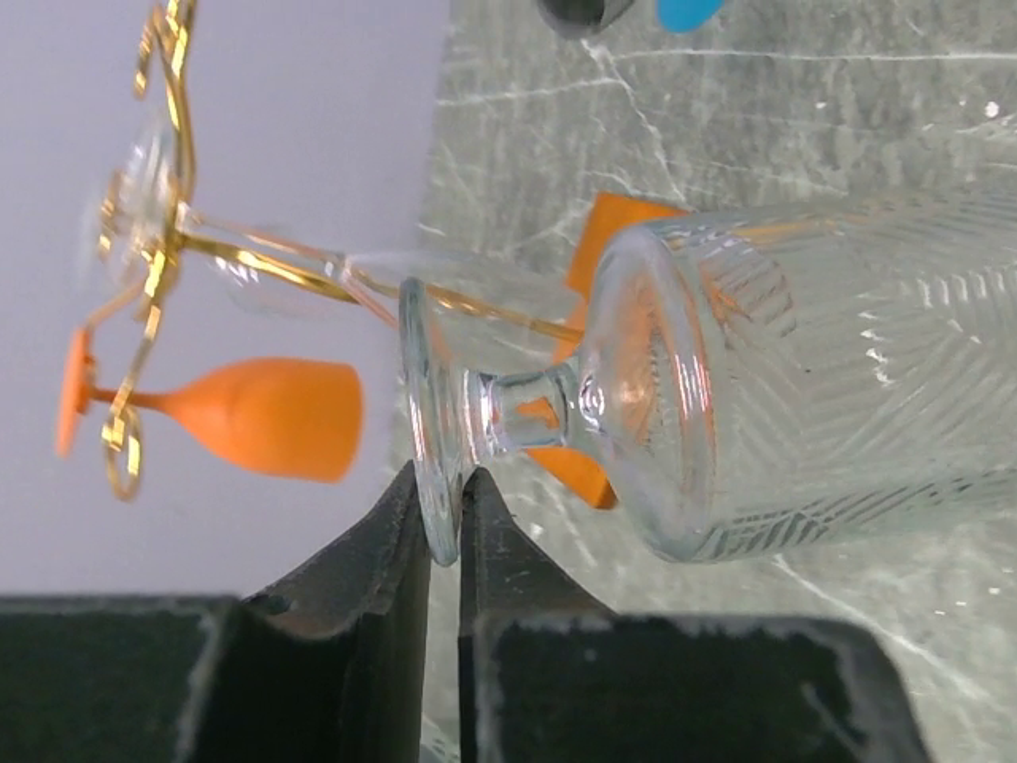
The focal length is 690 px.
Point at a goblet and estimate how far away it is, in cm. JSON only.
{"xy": [836, 380], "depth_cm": 10.9}
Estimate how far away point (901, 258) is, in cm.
11.3
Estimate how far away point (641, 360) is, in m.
0.12
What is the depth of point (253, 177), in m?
0.70
